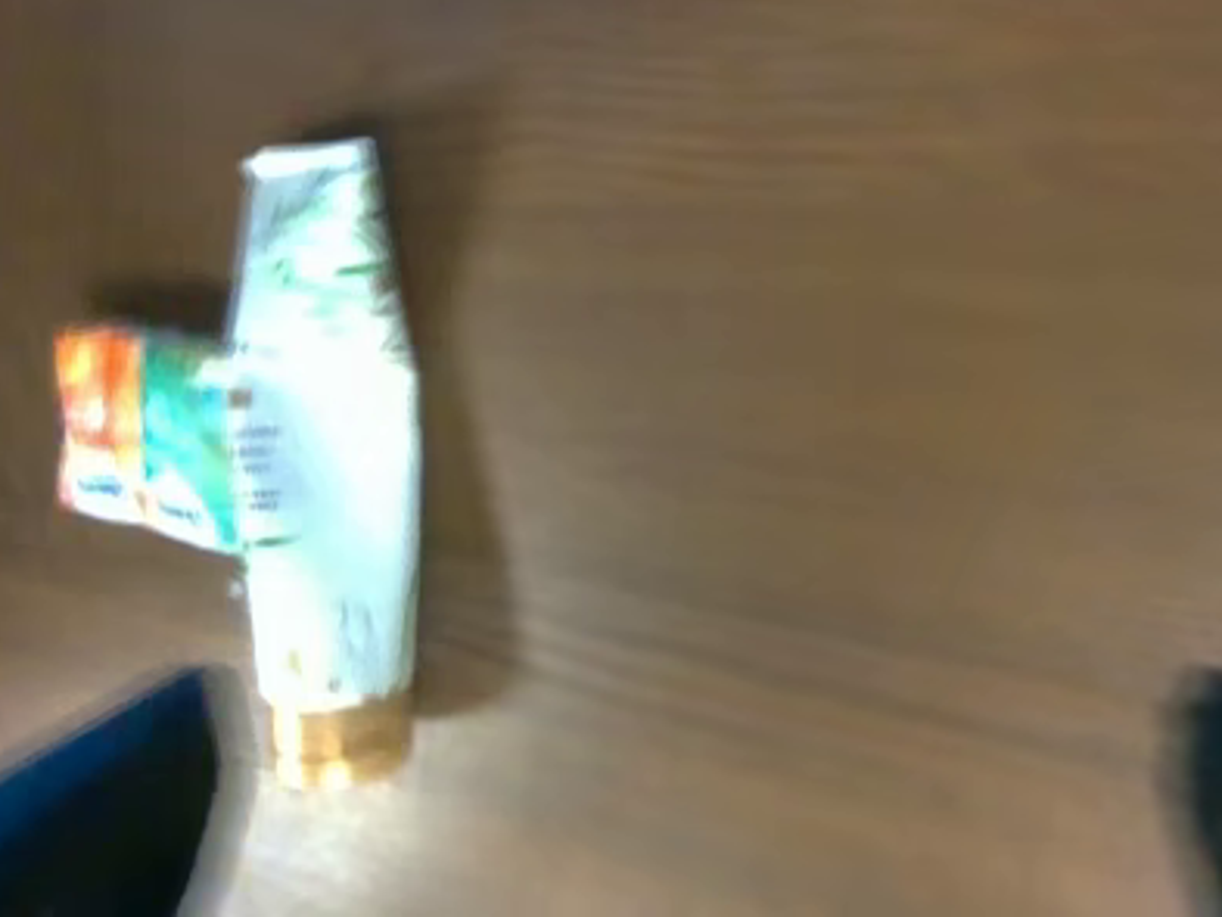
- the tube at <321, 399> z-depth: 0.328 m
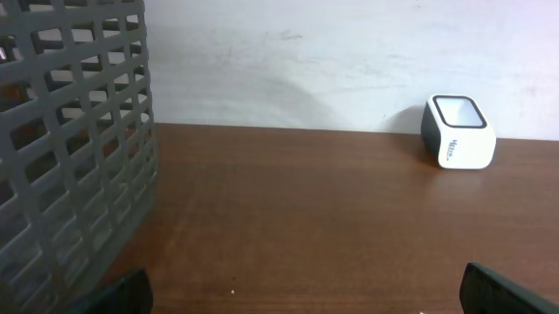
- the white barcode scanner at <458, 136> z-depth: 0.483 m
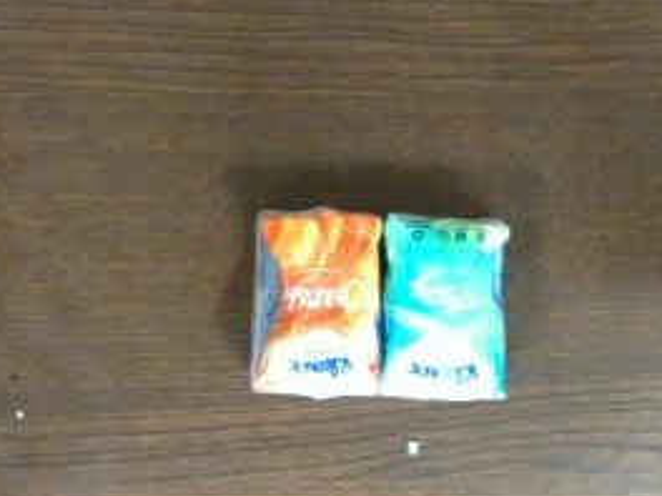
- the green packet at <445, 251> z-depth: 0.325 m
